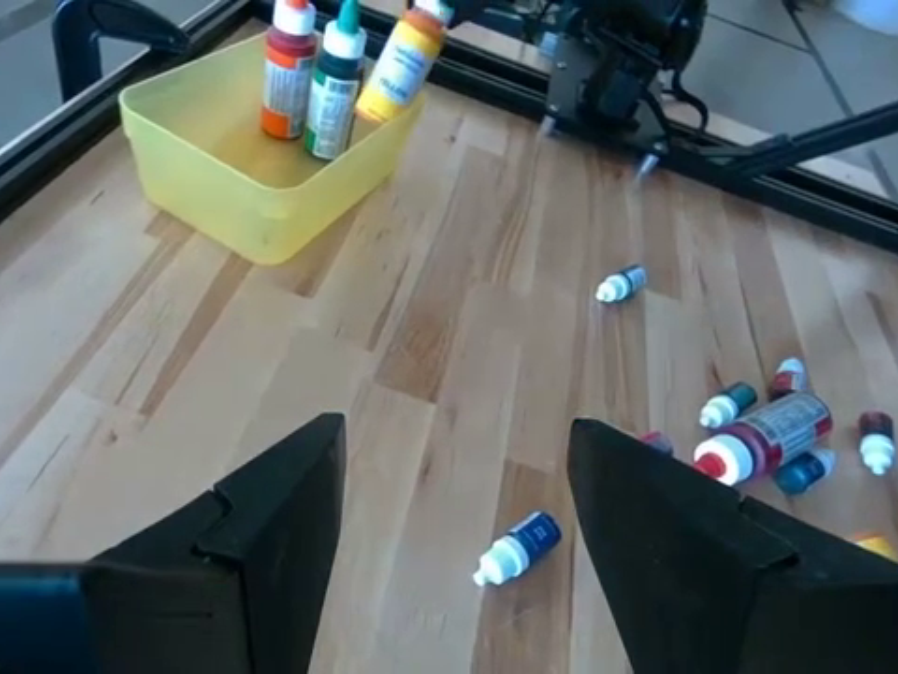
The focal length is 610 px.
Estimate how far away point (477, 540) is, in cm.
30.1
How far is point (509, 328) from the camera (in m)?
0.405
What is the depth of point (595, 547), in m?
0.095
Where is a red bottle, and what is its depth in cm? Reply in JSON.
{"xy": [753, 446], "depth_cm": 34.5}
